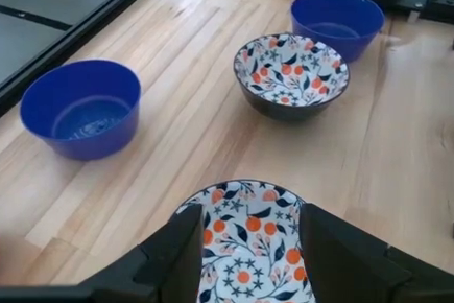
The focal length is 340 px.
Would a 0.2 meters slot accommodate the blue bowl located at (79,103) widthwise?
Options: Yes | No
Yes
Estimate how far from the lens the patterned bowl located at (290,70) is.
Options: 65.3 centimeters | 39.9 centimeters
39.9 centimeters
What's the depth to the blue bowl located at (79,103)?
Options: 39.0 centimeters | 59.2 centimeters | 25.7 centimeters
39.0 centimeters
